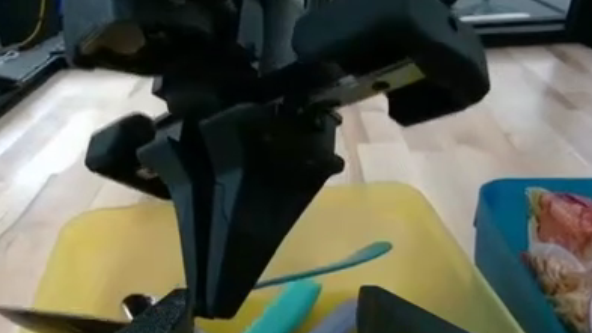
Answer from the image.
* **the teal handle at (282, 317) approach depth from the jaw tips:** 0.121 metres
* **side offset from the gripper to the teal handle at (282, 317):** right: 0.015 metres
* **the yellow tray at (353, 214) lateral displacement from the gripper axis:** right: 0.056 metres
